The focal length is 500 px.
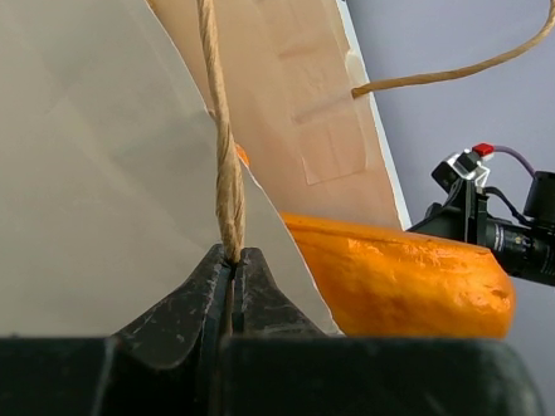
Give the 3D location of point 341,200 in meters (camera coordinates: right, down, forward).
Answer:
(0.031, -0.004, 0.243)

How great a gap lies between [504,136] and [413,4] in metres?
0.316

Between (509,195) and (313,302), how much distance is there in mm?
761

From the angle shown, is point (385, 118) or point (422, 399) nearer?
point (422, 399)

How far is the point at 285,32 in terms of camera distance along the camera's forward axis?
0.251 meters

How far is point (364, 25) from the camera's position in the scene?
3.350ft

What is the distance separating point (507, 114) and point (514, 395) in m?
0.904

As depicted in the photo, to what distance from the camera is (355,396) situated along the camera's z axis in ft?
0.104

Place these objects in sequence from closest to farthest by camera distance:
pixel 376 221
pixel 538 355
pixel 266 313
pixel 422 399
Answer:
pixel 422 399 < pixel 266 313 < pixel 376 221 < pixel 538 355

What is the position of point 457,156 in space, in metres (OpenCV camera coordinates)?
(0.214, -0.062, 0.598)

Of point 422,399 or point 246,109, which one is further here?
point 246,109

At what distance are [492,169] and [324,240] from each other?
0.759m

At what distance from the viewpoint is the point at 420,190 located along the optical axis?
0.935m

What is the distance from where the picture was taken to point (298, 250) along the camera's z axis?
16.9 cm

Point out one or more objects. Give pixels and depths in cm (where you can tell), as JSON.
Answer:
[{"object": "loaf", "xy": [403, 279], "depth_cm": 17.6}, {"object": "bag wall", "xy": [14, 147]}]

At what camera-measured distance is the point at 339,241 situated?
0.184 meters

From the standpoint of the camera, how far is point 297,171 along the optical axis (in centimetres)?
25.5

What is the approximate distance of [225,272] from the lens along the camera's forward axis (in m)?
0.118
